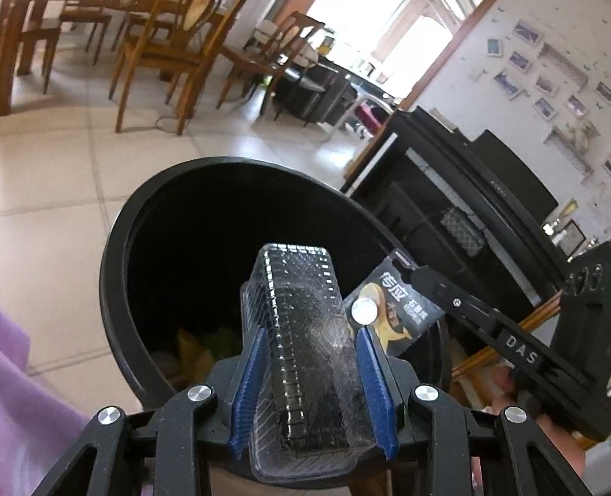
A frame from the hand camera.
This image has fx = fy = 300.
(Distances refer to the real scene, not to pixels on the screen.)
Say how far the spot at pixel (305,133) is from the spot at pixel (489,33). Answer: approx 1.8 metres
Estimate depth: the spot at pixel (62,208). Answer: That's 0.8 metres.
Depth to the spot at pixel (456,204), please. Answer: It's 1.5 metres away.
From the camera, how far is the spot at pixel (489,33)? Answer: Roughly 1.4 metres.
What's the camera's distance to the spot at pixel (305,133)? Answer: That's 2.6 metres.
